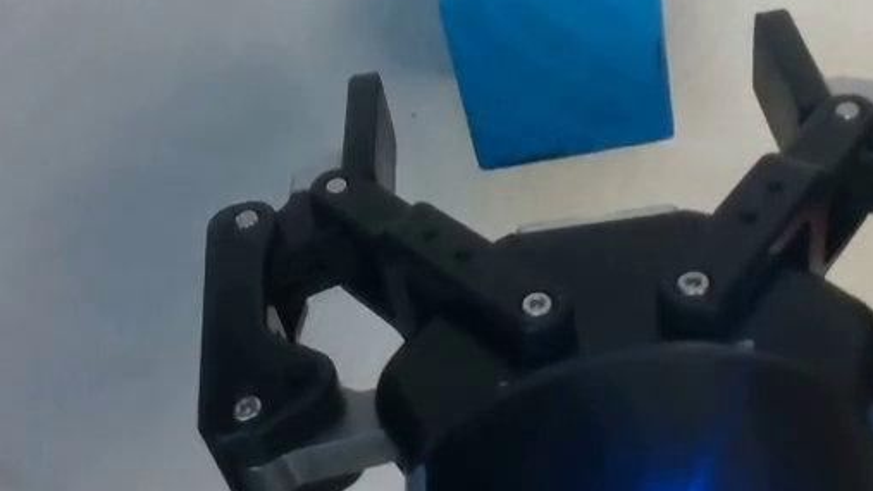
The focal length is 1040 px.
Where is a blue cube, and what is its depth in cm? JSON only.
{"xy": [555, 19], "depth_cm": 23.6}
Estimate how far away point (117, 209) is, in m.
0.34
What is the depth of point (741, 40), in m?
0.29
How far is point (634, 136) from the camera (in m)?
0.25
